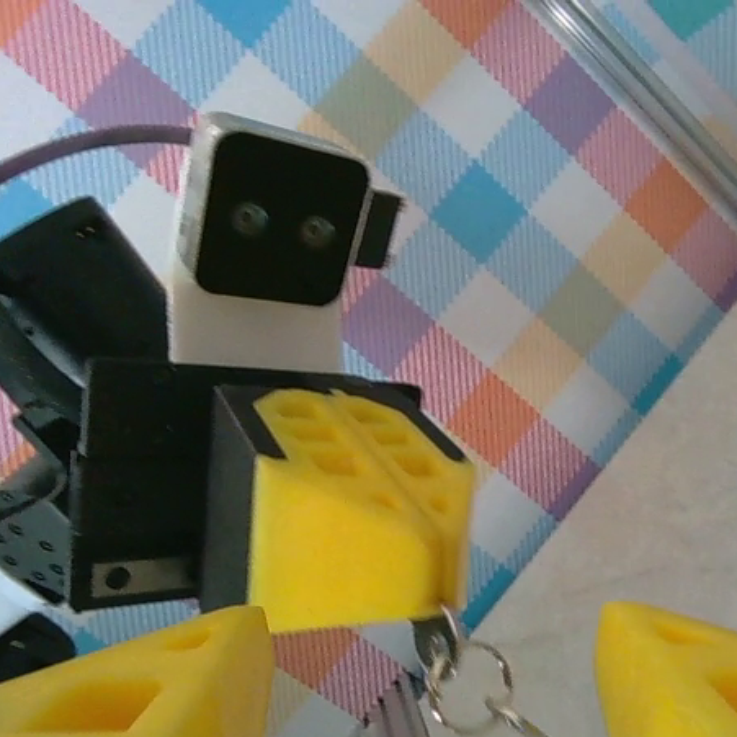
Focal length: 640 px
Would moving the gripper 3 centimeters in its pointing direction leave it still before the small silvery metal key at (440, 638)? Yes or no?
No.
